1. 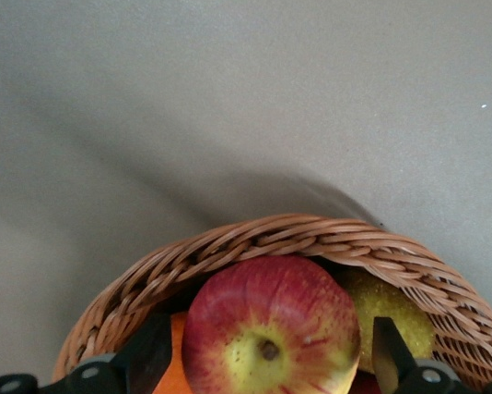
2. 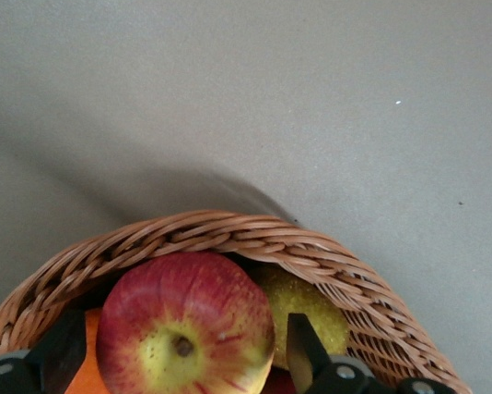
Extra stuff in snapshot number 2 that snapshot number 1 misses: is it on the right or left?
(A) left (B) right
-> (B) right
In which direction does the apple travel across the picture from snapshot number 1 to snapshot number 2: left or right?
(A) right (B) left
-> (B) left
